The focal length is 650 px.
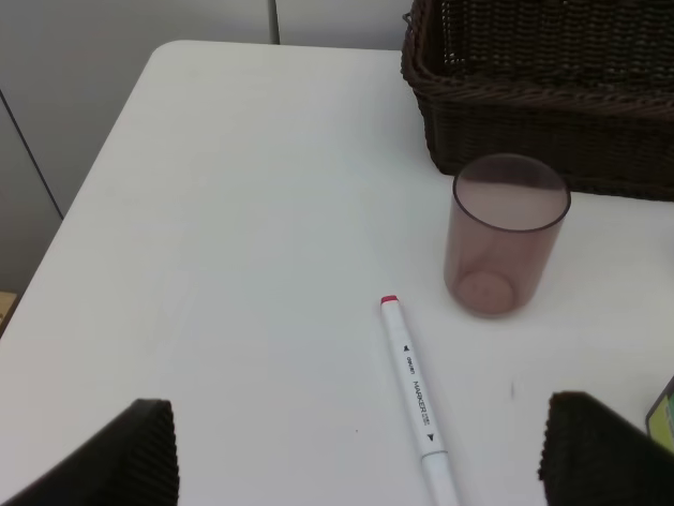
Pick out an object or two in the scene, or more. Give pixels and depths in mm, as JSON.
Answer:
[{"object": "marker", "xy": [419, 399], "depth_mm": 360}, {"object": "cup", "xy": [507, 238], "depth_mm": 344}]

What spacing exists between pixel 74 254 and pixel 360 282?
7.76 inches

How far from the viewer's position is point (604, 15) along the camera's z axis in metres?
0.544

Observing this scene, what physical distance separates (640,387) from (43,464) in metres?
0.332

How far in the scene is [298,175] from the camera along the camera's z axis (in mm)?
496

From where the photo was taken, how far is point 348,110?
21.47 inches

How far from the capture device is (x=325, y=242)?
451mm

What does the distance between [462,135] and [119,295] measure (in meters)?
0.254

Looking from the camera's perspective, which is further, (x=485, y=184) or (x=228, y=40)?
(x=228, y=40)

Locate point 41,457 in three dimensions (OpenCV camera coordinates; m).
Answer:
(-0.160, 0.110, 0.355)

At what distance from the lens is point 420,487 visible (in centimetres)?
33.9

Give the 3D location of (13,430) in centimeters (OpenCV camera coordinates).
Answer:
(-18.0, 9.9, 36.6)

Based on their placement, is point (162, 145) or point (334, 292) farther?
point (162, 145)

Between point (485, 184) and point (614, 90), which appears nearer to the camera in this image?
point (485, 184)

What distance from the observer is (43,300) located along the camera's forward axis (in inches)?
16.71

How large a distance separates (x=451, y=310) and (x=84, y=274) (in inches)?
9.58

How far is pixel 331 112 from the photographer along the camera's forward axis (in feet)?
1.788

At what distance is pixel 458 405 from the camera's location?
0.369m
